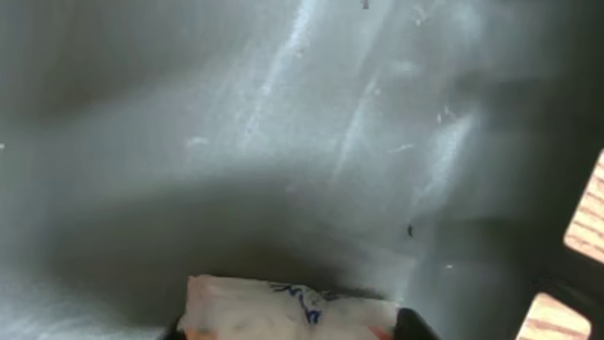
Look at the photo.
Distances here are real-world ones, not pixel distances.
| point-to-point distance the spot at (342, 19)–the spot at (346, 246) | 4.9 cm. |
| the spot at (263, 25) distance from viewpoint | 9.7 cm. |
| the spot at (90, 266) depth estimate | 9.9 cm. |
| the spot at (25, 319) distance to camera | 9.8 cm. |
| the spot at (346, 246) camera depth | 11.1 cm. |
